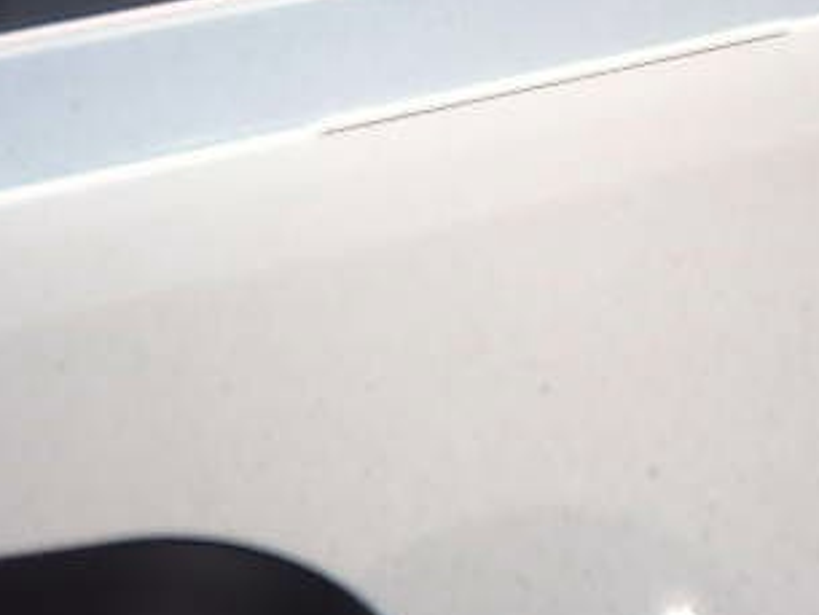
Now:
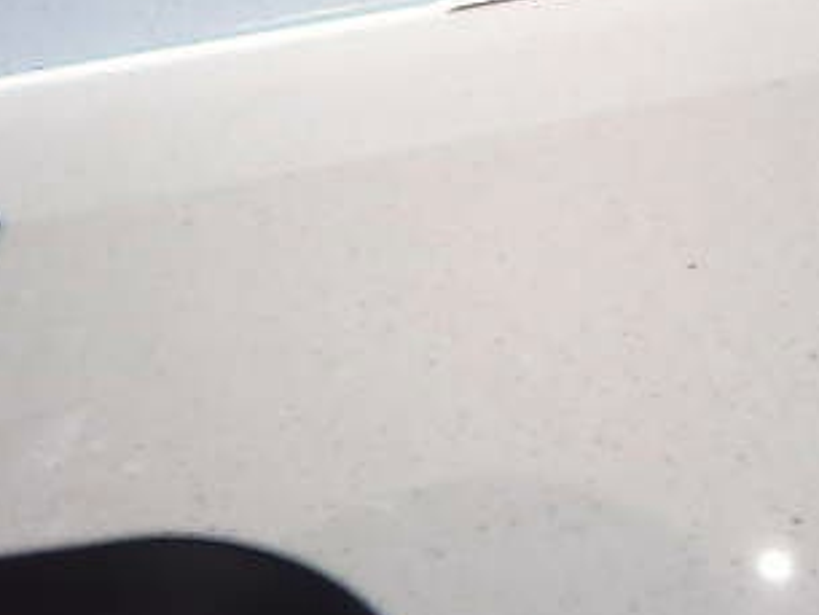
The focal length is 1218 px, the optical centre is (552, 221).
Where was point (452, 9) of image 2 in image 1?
[323, 133]
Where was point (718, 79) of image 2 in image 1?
[568, 201]
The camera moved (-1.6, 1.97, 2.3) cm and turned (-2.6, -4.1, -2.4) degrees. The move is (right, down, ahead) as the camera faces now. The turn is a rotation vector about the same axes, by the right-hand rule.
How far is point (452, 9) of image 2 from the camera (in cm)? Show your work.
Same point in image 1: (323, 133)
Lens distortion: small
With the camera's turn undone = (323, 133) rotated by (2.6, 4.1, 2.4) degrees = (416, 71)
Shift in y = 71 - 9 = 62 px
Pixels from centre = 71 - 221 = -150 px
Depth = (focal length * move down - pixels from centre * move ahead) / shift = (1218 * 1.97 - (-150) * 2.3) / 62 = (2399.46 - (-345)) / 62 = 2744.46 / 62 = 44.3 cm
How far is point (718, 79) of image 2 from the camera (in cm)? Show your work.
Same point in image 1: (568, 201)
Lens distortion: small
With the camera's turn undone = (568, 201) rotated by (2.6, 4.1, 2.4) degrees = (657, 148)
Shift in y = 148 - 79 = 69 px
Pixels from centre = 148 - 221 = -73 px
Depth = (focal length * move down - pixels from centre * move ahead) / shift = (1218 * 1.97 - (-73) * 2.3) / 69 = (2399.46 - (-167.9)) / 69 = 2567.36 / 69 = 37.2 cm
